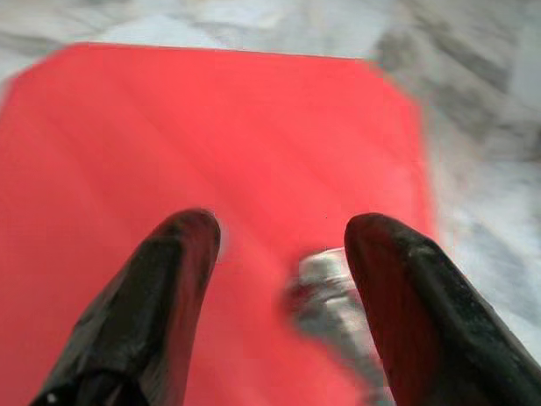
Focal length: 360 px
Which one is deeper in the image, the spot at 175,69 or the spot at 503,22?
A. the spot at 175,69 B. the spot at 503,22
B.
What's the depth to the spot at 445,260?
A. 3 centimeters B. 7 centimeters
B.
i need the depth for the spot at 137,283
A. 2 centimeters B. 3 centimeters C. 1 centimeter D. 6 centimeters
D.
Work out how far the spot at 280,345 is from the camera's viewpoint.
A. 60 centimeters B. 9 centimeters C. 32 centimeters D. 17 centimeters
D.
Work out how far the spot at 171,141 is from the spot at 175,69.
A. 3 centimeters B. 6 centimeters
B.
